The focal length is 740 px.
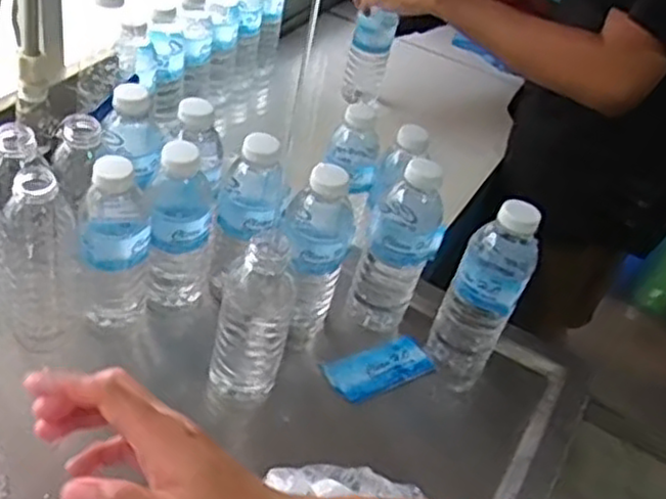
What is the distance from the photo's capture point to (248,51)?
1.061 m

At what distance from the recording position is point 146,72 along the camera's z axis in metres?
0.871

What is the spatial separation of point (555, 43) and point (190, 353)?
51.5cm

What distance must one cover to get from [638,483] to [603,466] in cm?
8.8

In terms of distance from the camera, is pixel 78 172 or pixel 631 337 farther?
pixel 631 337

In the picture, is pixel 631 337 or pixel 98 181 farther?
pixel 631 337

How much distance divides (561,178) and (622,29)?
266mm

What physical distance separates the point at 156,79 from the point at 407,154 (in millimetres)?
335

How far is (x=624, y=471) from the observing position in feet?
6.181

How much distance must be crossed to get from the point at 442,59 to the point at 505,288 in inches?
27.54

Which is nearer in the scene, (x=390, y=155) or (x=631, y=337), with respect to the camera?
(x=390, y=155)

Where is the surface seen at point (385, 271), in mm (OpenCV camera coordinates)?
(47, 20, 691)

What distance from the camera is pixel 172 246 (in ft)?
2.040

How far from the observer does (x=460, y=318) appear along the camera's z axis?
66.2 centimetres

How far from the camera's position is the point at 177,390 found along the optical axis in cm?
71.8

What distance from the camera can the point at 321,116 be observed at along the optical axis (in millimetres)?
1298

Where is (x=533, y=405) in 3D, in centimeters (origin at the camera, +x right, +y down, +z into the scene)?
(18.1, 14.2, 70.2)

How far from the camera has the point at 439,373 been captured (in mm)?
711

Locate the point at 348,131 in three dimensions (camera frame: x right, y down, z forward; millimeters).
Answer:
(15, -124, 783)

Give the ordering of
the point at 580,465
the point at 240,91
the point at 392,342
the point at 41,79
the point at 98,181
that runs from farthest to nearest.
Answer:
the point at 580,465 > the point at 240,91 > the point at 392,342 > the point at 41,79 > the point at 98,181

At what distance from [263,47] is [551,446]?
0.713m

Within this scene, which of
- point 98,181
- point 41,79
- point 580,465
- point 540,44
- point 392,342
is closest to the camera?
point 98,181

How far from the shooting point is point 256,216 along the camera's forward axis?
64.2cm
